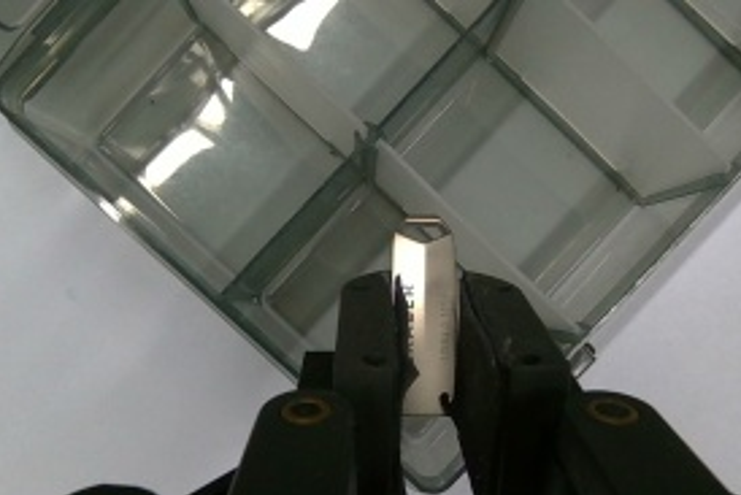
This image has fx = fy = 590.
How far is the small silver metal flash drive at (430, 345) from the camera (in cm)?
10.6
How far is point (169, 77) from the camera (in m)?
0.161
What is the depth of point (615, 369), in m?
0.171
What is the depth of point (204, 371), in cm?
16.6
